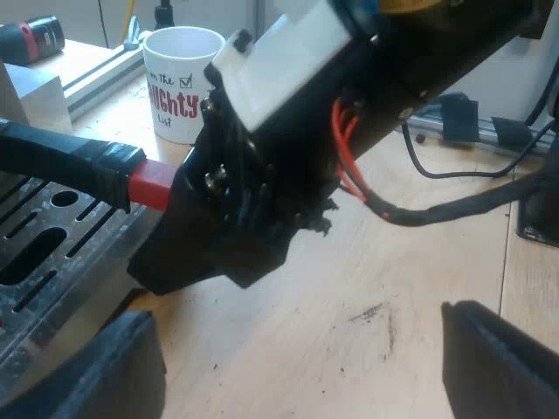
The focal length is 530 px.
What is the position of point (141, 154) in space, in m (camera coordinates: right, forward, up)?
(-0.072, 0.261, 0.034)

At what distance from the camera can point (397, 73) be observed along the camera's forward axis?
0.192 metres

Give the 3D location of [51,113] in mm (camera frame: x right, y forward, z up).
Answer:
(-217, 493, 101)

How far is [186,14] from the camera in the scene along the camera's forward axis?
96.4cm

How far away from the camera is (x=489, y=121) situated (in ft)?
1.965

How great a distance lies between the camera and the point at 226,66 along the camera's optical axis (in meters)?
0.206

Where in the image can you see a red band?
(31, 39)

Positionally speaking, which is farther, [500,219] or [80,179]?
[500,219]

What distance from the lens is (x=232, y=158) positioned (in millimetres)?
217

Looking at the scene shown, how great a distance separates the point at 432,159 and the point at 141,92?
0.345 metres

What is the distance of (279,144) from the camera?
0.685ft

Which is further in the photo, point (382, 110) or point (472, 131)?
point (472, 131)

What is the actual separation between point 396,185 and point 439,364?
206mm

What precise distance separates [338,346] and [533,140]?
1.139ft

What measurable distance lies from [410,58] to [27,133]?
19.2 cm

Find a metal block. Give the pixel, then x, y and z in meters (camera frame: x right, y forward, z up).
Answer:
(35, 98), at (-0.219, 0.465, 0.109)

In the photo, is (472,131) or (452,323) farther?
(472,131)

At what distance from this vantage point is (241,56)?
205mm

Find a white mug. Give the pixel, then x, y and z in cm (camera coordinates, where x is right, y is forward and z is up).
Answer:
(179, 83), at (-10.2, 50.6, 13.3)

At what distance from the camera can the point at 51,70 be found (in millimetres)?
656
